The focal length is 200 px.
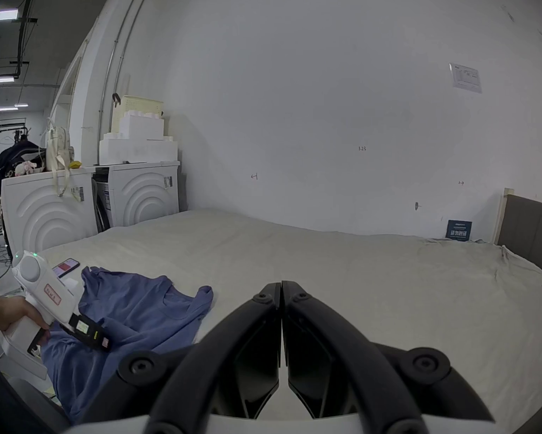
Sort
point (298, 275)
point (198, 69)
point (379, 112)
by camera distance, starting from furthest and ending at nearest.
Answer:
1. point (198, 69)
2. point (379, 112)
3. point (298, 275)

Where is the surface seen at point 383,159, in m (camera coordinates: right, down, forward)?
(0.601, -0.300, 0.922)

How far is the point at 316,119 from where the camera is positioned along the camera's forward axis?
1.016 m

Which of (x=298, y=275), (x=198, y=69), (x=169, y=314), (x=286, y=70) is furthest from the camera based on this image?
(x=198, y=69)

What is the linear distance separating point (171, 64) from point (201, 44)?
1.265 ft

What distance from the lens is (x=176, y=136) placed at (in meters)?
1.476

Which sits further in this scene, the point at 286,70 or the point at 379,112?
the point at 286,70

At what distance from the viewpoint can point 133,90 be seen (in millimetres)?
1485

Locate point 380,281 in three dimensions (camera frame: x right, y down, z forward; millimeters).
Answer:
(348, 215, 562)

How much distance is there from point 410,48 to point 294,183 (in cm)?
110.8

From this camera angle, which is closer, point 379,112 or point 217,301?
point 217,301

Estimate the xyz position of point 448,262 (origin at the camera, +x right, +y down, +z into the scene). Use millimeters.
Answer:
(722, 210, 593)

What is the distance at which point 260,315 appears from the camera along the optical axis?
0.077 meters

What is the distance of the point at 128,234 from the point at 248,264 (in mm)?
626

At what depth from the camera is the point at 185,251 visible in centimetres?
73.8

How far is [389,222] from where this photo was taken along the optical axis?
98.5 centimetres

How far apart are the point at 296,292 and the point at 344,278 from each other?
1.892ft

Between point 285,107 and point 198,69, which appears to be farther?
point 198,69

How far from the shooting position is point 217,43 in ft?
3.695

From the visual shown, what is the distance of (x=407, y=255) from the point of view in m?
0.710

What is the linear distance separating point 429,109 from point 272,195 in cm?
107.1

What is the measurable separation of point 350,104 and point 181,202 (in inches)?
57.61

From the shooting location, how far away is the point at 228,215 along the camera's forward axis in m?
1.289
